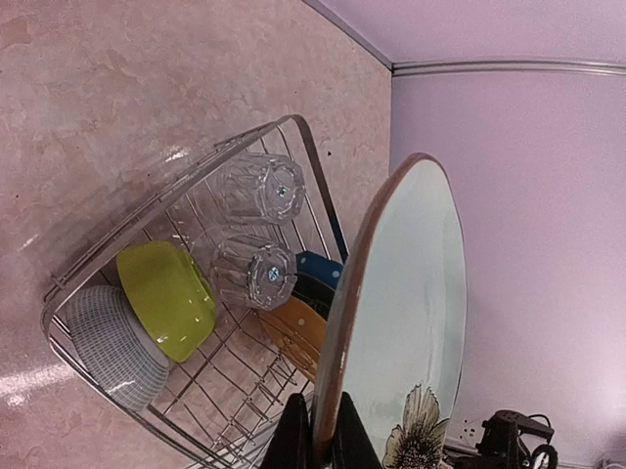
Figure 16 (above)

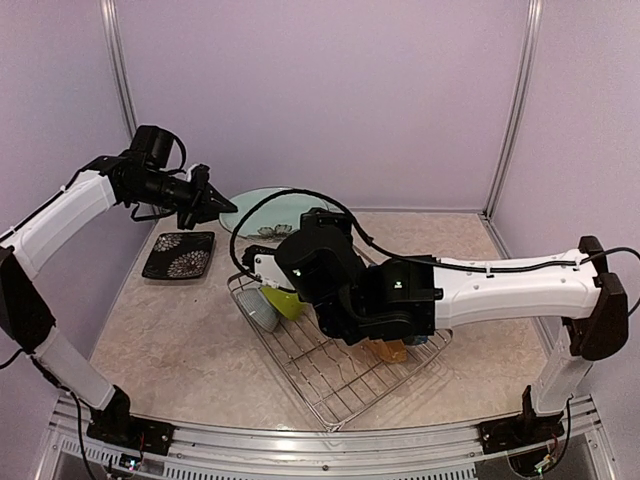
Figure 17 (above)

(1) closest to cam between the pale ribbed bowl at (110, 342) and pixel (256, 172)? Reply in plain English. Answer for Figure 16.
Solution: Between pixel (256, 172) and the pale ribbed bowl at (110, 342), the nearer to the camera turns out to be the pale ribbed bowl at (110, 342).
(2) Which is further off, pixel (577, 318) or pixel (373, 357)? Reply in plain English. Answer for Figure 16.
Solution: Between pixel (577, 318) and pixel (373, 357), the one lying at greater depth is pixel (577, 318).
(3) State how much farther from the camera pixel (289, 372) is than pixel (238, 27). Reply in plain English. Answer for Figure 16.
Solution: From the viewpoint, pixel (289, 372) is farther than pixel (238, 27) by approximately 0.168 metres.
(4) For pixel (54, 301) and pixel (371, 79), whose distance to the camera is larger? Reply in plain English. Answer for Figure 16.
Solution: Out of pixel (54, 301) and pixel (371, 79), the one further from the camera is pixel (371, 79).
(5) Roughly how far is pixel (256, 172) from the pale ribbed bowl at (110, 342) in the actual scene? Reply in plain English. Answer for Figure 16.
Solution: Straight-line distance, pixel (256, 172) to the pale ribbed bowl at (110, 342): 0.191 metres.
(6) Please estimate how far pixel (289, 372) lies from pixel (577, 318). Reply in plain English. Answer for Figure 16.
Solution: distance from pixel (289, 372) to pixel (577, 318) is roughly 0.664 metres
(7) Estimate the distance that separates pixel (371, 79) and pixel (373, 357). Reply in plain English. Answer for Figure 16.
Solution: From pixel (371, 79) to pixel (373, 357) it is 0.685 metres.
